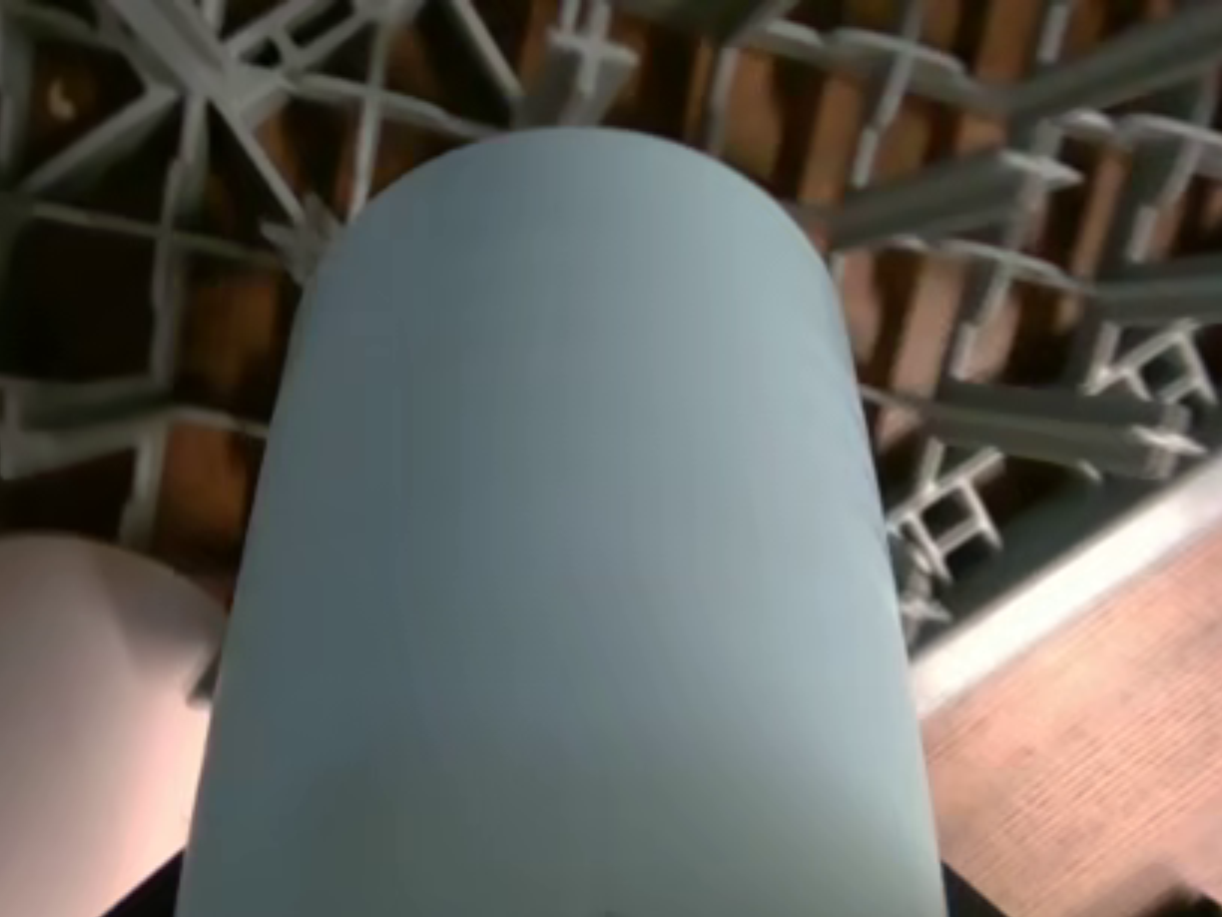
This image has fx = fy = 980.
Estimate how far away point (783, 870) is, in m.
0.065
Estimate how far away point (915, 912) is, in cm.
6.8
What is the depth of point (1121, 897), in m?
0.300
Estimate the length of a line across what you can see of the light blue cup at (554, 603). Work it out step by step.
Physical size: about 5.8 cm
Opposite edges: (235, 603), (897, 603)
Apparent size = 897 - 235 = 662 px
